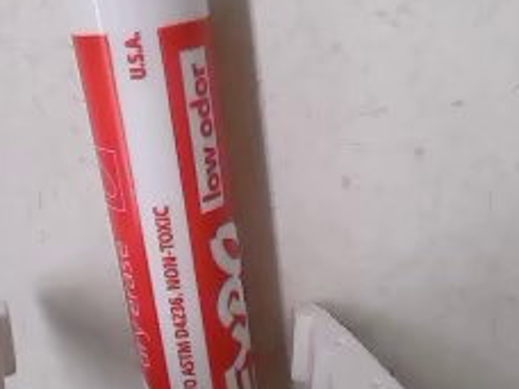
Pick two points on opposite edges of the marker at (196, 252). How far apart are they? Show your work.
True size ≈ 1.7 cm
Opposite edges: (118, 263), (240, 246)
Size in pixels = √((240 - 118)² + (263 - 246)²) = 123 px
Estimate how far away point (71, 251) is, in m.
0.126
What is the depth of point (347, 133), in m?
0.111
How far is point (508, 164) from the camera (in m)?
0.109
